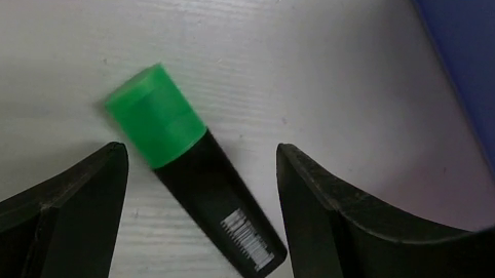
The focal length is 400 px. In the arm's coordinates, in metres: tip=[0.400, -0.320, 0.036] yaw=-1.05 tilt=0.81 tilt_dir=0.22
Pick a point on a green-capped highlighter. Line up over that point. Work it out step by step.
Green-capped highlighter: at (198, 179)
Where the gripper would land: (196, 147)
Error right in the picture ≈ 0.001 m
Error up in the picture ≈ -0.014 m
Picture right, in the arm's axes = (cos(yaw), sin(yaw)) = (cos(-1.05), sin(-1.05)) = (0.498, -0.867)
Picture up, in the arm's axes = (-sin(yaw), cos(yaw)) = (0.867, 0.498)
Move = error right × picture right + error up × picture up = 0.001 × (0.498, -0.867) + (-0.014) × (0.867, 0.498) = (-0.012, -0.008) m
Target = tip + move = (0.400, -0.320) + (-0.012, -0.008) = (0.388, -0.328) m
Length of the move = √((-0.012)² + (-0.008)²) = 0.014 m
Lined up already (within 0.02 m)? 0.014 < 0.02, so yes
